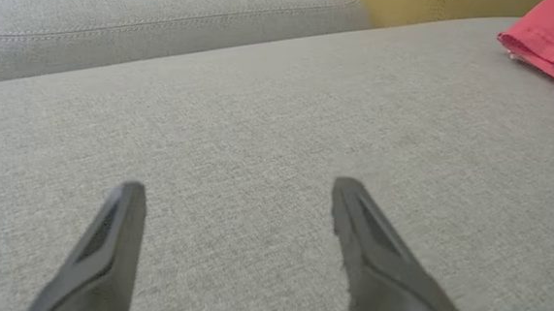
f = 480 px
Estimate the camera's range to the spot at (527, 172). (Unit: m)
About 0.257 m

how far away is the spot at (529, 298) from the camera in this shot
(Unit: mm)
About 187 mm

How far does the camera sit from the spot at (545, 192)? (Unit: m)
About 0.245 m

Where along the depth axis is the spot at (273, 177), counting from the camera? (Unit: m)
About 0.223 m

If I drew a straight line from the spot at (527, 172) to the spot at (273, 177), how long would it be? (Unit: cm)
About 13.6 cm

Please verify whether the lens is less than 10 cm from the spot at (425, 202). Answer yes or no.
No

